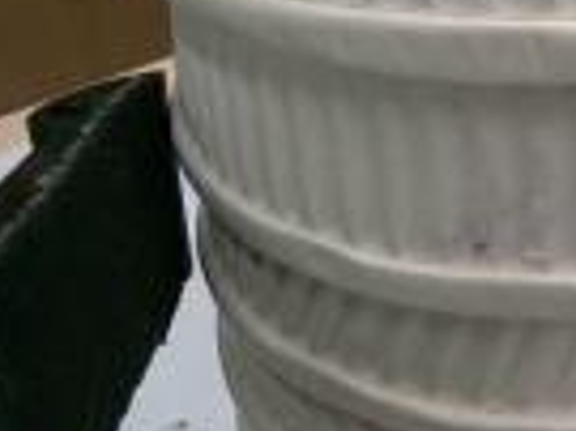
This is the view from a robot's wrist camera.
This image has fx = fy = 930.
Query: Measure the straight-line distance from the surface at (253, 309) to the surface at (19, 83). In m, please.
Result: 2.122 m
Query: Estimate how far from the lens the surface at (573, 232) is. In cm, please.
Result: 6.0 cm
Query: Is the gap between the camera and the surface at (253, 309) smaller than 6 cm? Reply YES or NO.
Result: NO
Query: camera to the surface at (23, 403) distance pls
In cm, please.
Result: 7.8 cm
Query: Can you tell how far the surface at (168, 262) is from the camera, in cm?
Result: 10.6 cm
